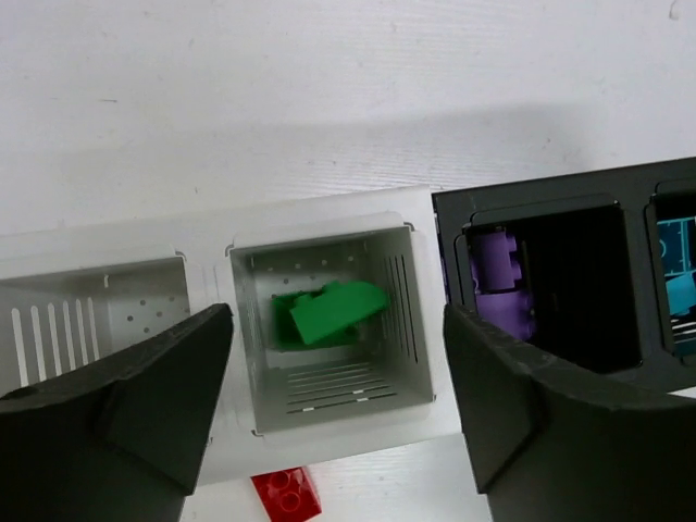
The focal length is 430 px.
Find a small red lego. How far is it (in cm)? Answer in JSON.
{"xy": [286, 492], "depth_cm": 27.5}
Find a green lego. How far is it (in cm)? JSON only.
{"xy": [324, 314], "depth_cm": 22.8}
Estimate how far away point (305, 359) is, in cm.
27.5
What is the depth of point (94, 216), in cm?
27.9
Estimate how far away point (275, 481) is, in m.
0.275
